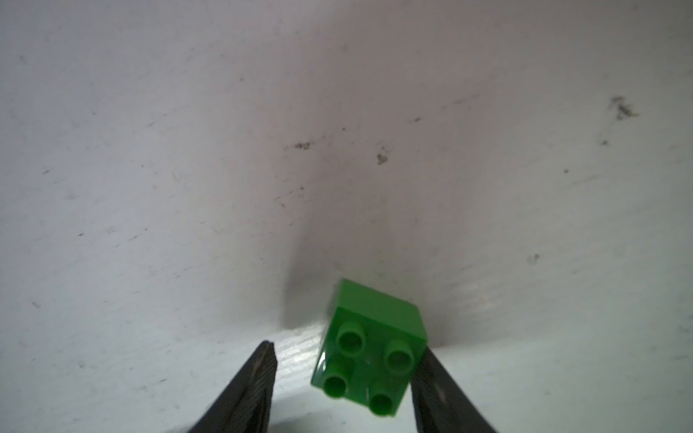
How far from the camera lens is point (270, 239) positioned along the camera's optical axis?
3.87 inches

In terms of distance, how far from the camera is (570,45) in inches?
3.06

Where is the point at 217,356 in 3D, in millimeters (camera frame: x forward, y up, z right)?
(111, -59, -58)

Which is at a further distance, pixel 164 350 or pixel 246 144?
pixel 164 350

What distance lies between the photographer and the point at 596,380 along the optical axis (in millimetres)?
99

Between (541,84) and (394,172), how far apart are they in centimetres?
5.3

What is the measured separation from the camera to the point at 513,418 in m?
0.106

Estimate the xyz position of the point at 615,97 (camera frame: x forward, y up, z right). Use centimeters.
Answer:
(8.0, 3.5, 8.5)

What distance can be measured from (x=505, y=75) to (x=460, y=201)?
0.040 m

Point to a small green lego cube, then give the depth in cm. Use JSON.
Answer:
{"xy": [369, 361], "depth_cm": 8.4}

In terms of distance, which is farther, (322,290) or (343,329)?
(322,290)

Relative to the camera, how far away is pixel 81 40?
0.088 metres

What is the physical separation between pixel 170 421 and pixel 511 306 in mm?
162

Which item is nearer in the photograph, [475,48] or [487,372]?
[475,48]

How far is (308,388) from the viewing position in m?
0.112

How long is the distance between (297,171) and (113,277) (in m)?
0.093

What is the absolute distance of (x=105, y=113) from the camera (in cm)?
9.2

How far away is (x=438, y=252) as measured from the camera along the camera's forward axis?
0.311 ft
